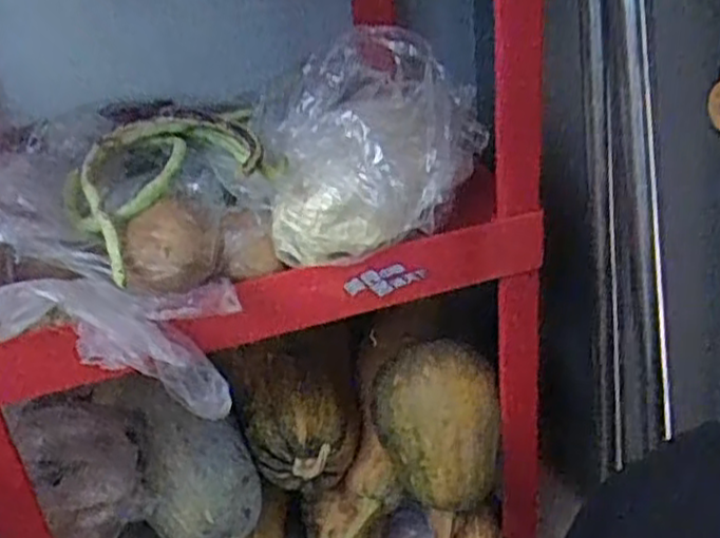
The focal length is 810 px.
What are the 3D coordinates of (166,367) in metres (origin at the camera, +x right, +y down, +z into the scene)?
(-0.136, 0.069, 0.571)

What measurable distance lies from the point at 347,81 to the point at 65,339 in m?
0.329

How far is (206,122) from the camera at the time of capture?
2.405 feet

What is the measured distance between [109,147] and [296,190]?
156 millimetres

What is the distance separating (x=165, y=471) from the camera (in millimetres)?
774

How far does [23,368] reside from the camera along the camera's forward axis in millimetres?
595

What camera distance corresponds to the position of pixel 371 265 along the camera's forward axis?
676 millimetres

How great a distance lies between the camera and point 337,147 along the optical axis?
62.8 centimetres

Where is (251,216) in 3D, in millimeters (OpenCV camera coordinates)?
(-88, -42, 661)

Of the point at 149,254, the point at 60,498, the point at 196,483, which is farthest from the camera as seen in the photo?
the point at 196,483

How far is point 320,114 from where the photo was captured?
644 millimetres

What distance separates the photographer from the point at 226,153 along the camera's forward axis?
0.723 metres

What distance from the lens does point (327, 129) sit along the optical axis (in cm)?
63.6

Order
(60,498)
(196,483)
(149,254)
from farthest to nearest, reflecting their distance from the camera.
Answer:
(196,483), (60,498), (149,254)

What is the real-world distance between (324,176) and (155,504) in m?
0.356

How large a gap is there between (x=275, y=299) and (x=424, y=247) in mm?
151

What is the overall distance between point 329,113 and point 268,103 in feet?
0.354

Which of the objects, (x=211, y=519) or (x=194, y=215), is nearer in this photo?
(x=194, y=215)

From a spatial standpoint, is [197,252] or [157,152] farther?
[157,152]

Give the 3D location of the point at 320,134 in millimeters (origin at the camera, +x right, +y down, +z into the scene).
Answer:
(-31, -105, 638)

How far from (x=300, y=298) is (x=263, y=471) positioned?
0.834ft

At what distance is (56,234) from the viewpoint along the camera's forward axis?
0.598 metres

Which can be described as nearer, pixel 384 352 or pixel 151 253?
pixel 151 253
